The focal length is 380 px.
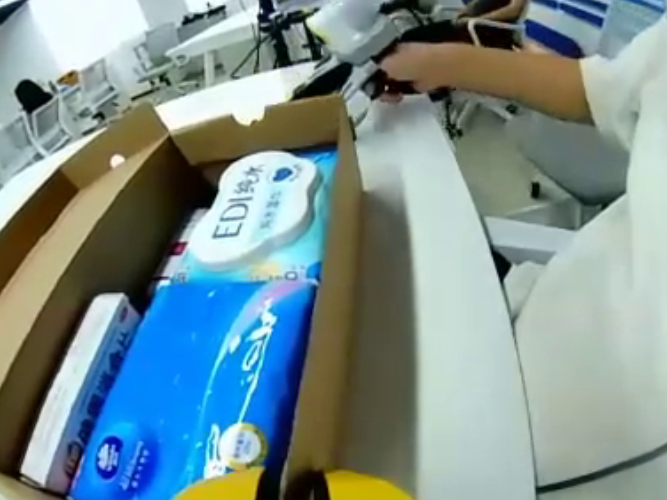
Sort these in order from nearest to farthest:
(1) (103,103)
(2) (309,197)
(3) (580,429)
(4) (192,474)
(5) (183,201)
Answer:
(4) (192,474) < (3) (580,429) < (2) (309,197) < (5) (183,201) < (1) (103,103)

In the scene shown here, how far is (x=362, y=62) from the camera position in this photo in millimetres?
368

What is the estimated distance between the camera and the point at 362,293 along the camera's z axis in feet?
0.819

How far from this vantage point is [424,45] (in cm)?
38.6

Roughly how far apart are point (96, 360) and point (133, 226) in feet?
0.371

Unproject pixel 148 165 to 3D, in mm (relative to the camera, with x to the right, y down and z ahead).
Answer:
(-144, -72, 267)

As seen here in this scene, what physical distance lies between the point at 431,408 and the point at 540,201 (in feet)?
5.252

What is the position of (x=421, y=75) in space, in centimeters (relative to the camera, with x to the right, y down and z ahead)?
(10.5, -20.4, 39.3)

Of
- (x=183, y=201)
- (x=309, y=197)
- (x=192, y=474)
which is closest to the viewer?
(x=192, y=474)

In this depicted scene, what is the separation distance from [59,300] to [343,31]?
0.345 metres

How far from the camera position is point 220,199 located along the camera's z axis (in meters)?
0.242

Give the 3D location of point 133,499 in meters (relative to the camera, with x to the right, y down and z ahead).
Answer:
(-0.078, 0.098, 0.109)

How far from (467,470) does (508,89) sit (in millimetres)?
411

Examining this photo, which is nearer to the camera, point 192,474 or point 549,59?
point 192,474

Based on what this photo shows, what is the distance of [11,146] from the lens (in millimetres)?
2460

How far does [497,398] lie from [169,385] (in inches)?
6.72

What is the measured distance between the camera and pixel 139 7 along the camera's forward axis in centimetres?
344.8

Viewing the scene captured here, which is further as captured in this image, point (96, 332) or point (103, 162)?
point (103, 162)

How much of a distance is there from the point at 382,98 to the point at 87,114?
4.011 metres

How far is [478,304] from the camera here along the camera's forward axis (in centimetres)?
22.8

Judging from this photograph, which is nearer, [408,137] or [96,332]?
[96,332]

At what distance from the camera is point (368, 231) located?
29.4 cm

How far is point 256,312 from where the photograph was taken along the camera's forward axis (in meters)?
0.172
